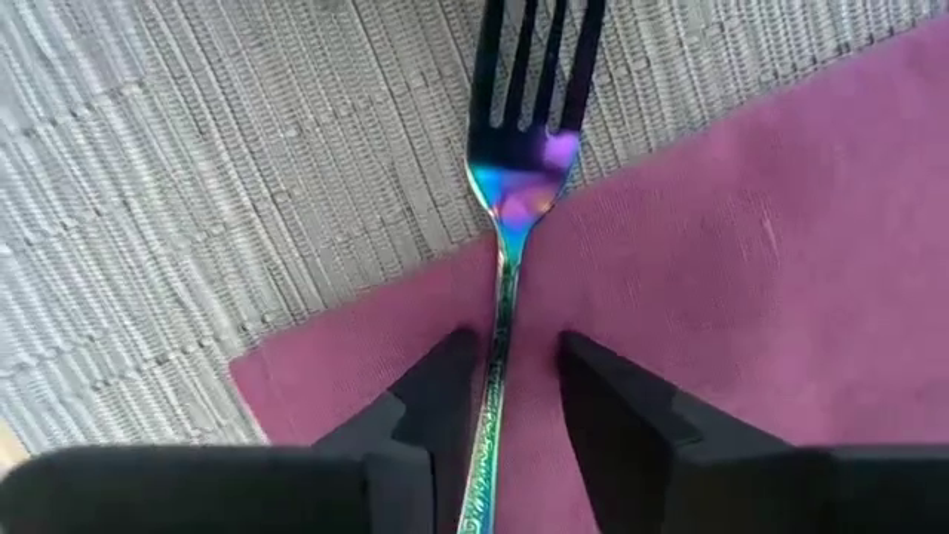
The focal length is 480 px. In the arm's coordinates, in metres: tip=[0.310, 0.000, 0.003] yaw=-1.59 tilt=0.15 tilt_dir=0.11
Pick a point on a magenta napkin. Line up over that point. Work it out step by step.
Magenta napkin: pixel (743, 261)
Spot straight below the gripper: (521, 347)
Error right in the image ≈ 0.055 m
Error up in the image ≈ 0.019 m
Image right, in the arm's axes = (cos(yaw), sin(yaw)) = (cos(-1.59), sin(-1.59)) = (-0.019, -1.000)
Image up, in the arm's axes = (-sin(yaw), cos(yaw)) = (1.000, -0.019)
Move = error right × image right + error up × image up = 0.055 × (-0.019, -1.000) + 0.019 × (1.000, -0.019) = (0.018, -0.055) m
Goal = tip + move = (0.310, 0.000) + (0.018, -0.055) = (0.328, -0.055) m
Length of the move = √(0.018² + (-0.055)²) = 0.058 m
Lined up already (within 0.02 m)? 0.058 ≥ 0.02, so no
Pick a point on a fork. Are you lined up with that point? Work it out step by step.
Fork: pixel (522, 160)
Spot straight below the gripper: (521, 347)
Error right in the image ≈ -0.001 m
Error up in the image ≈ 0.043 m
Image right, in the arm's axes = (cos(yaw), sin(yaw)) = (cos(-1.59), sin(-1.59)) = (-0.019, -1.000)
Image up, in the arm's axes = (-sin(yaw), cos(yaw)) = (1.000, -0.019)
Move = error right × image right + error up × image up = -0.001 × (-0.019, -1.000) + 0.043 × (1.000, -0.019) = (0.043, 0.000) m
Goal = tip + move = (0.310, 0.000) + (0.043, 0.000) = (0.353, 0.000) m
Length of the move = √(0.043² + 0.000²) = 0.043 m
Lined up (within 0.02 m)? 0.043 ≥ 0.02, so no
